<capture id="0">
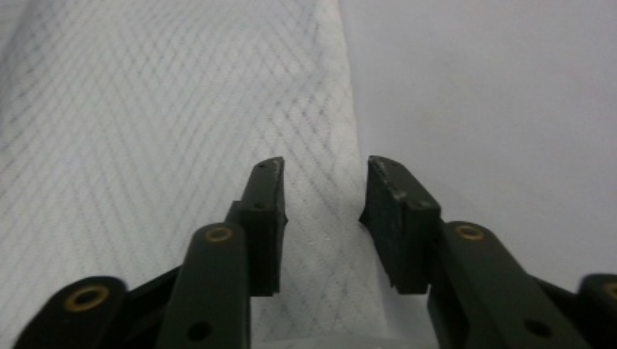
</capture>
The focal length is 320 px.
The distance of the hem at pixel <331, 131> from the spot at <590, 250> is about 0.097 m.
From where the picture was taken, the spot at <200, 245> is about 0.066 m away.
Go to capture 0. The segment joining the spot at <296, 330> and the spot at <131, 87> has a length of 0.128 m.
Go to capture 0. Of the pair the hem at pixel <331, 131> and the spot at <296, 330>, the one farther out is the hem at pixel <331, 131>.
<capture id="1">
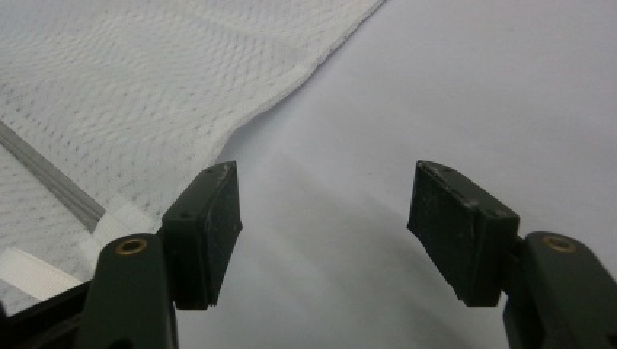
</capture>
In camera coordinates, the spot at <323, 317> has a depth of 0.107 m.
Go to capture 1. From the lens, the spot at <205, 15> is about 0.203 m away.
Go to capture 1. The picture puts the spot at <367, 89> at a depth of 0.155 m.
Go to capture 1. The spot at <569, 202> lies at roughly 0.115 m from the camera.
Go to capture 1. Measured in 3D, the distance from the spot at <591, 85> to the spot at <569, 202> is 0.063 m.
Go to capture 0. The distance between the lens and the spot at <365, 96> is 0.134 m.
